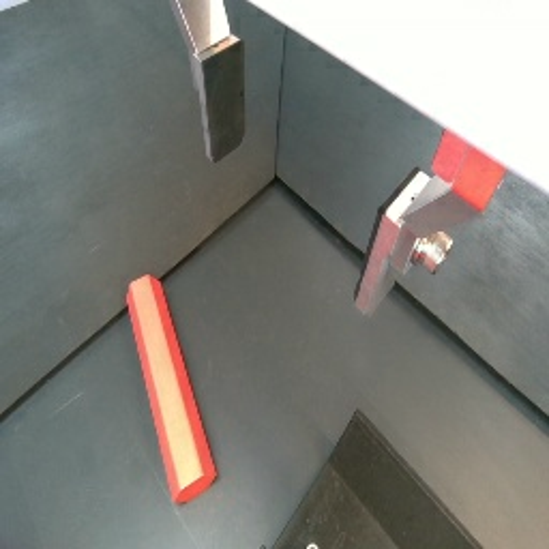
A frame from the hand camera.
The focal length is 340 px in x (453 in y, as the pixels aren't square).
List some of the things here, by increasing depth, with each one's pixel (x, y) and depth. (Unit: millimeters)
1. red wooden block: [475, 176]; 86 mm
2. red wooden block: [189, 466]; 238 mm

